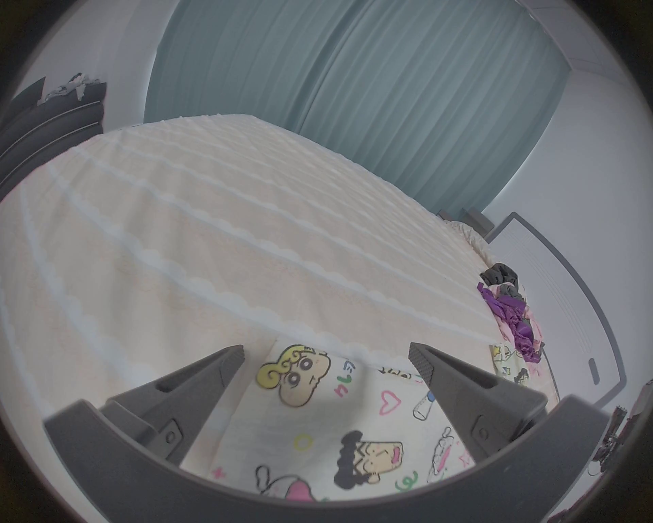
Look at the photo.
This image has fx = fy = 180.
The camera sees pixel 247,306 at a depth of 13 centimeters.
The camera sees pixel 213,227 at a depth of 17 centimeters.
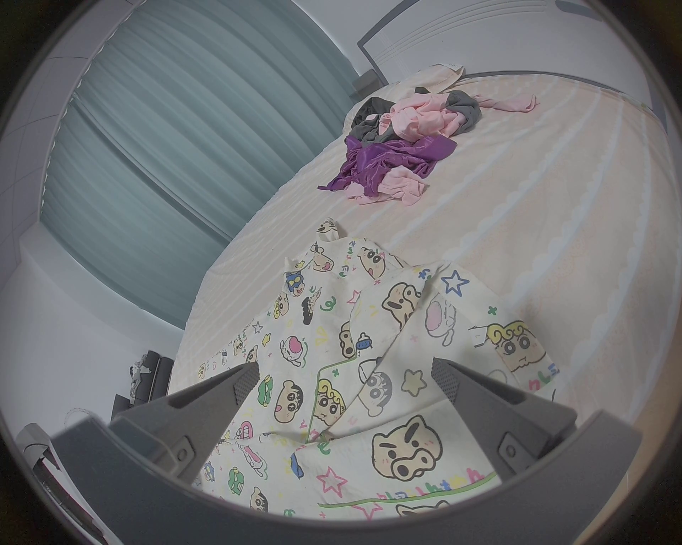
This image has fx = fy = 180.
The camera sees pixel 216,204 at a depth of 128 centimeters.
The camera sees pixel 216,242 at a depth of 146 centimeters.
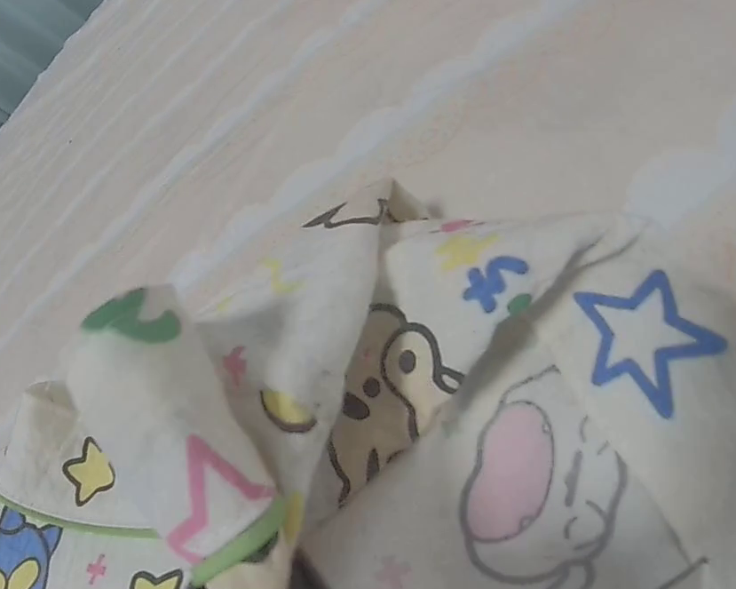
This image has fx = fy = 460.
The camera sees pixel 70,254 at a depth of 24 centimeters.
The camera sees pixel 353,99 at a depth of 17 centimeters.
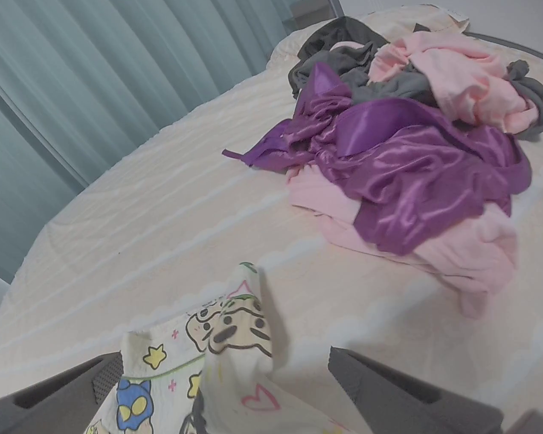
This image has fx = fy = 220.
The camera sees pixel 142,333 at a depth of 16 centimeters.
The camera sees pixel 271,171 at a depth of 28 centimeters.
